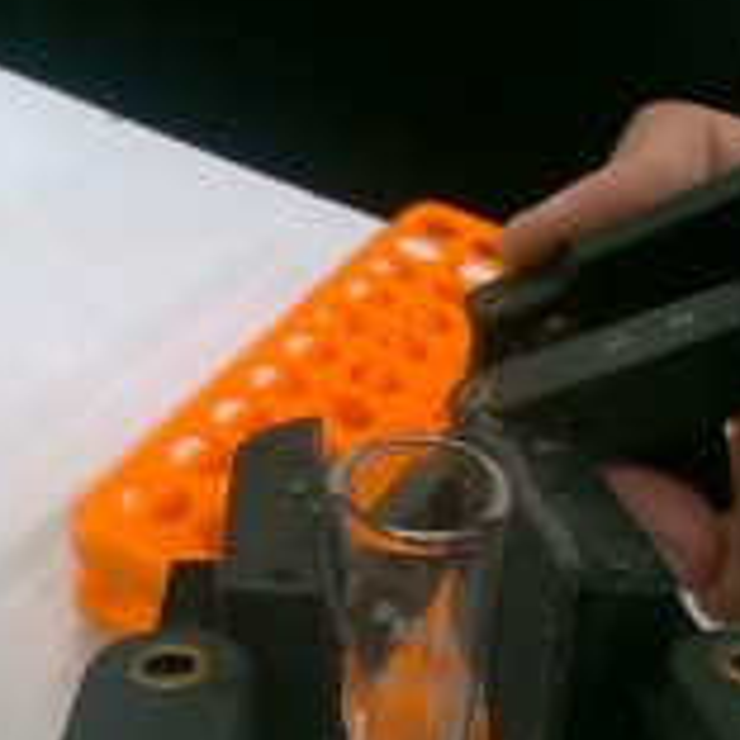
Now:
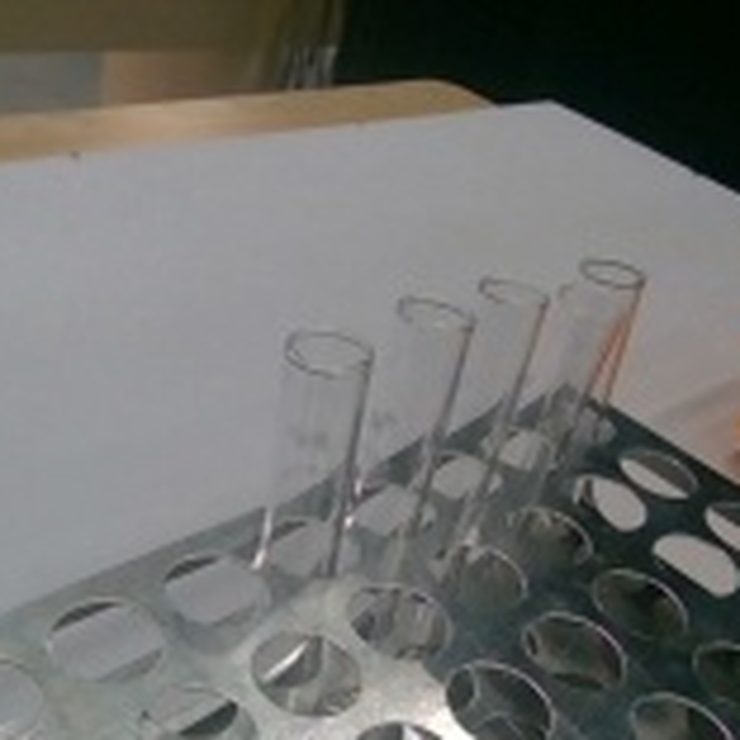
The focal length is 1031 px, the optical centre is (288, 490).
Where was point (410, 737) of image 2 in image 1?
out of view
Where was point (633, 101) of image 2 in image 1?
out of view
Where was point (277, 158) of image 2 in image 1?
out of view
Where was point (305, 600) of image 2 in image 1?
out of view
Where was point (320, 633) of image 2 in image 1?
out of view
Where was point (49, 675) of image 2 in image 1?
out of view
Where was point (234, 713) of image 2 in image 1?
out of view
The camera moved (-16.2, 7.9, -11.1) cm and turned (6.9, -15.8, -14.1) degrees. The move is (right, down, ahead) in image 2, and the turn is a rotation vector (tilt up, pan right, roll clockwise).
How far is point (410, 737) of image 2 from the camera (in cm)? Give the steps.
Match in image 1: out of view, so can't triangulate
Depth ≈ 16.7 cm
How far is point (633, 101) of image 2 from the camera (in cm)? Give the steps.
Match in image 1: out of view, so can't triangulate
Depth ≈ 136.4 cm
